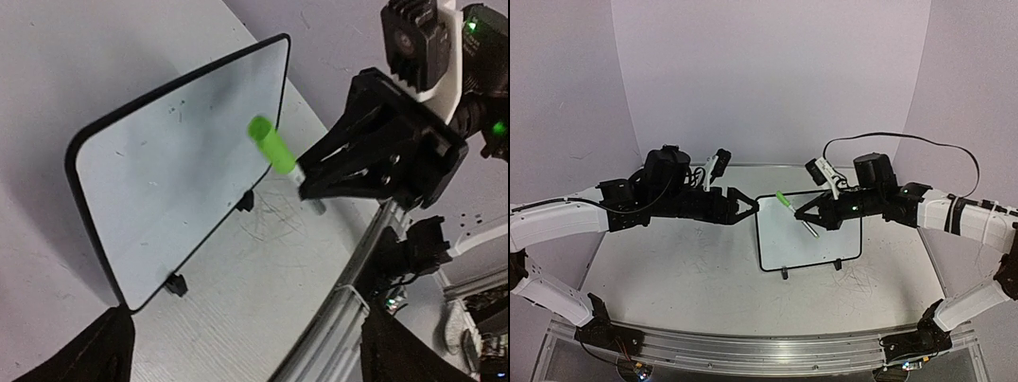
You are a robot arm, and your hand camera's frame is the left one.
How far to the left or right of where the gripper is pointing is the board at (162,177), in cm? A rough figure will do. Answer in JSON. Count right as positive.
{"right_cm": -7}
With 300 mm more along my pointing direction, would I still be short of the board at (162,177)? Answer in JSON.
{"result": false}
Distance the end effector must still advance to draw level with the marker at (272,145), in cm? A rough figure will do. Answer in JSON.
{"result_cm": 8}
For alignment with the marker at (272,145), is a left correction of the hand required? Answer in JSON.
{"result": false}
